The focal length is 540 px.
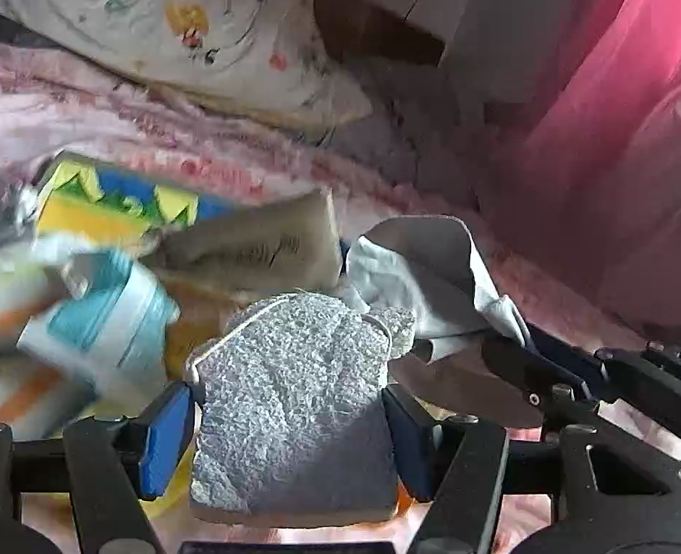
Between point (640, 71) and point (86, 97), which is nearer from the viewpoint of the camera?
point (86, 97)

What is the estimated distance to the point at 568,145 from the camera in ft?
4.403

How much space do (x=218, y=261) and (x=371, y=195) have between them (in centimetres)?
88.3

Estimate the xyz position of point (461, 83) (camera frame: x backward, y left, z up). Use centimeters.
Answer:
(-189.8, -46.0, 71.3)

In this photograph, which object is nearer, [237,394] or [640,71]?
[237,394]

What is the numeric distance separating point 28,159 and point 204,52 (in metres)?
0.726

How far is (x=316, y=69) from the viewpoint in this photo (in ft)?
4.403

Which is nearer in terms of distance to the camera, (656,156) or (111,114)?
(111,114)

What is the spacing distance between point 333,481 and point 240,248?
0.848 ft

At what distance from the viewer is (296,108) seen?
1.282m

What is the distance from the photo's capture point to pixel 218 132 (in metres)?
1.183

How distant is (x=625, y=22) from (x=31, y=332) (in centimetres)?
154.7

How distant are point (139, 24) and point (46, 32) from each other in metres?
0.222

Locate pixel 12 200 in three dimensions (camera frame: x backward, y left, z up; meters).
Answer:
(-0.287, 0.200, 0.047)

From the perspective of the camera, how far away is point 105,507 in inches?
2.64

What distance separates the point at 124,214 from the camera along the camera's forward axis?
0.566 meters

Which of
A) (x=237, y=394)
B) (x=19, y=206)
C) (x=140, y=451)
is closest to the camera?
(x=140, y=451)

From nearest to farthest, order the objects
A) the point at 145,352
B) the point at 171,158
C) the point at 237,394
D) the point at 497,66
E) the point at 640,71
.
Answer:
the point at 237,394, the point at 145,352, the point at 171,158, the point at 640,71, the point at 497,66

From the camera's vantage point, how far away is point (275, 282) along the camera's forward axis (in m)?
0.374

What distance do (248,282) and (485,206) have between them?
4.109ft

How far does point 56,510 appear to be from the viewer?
19.2 cm

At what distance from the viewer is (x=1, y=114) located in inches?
24.78

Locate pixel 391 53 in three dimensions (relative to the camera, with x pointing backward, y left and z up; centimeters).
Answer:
(-204.6, -21.9, 89.1)
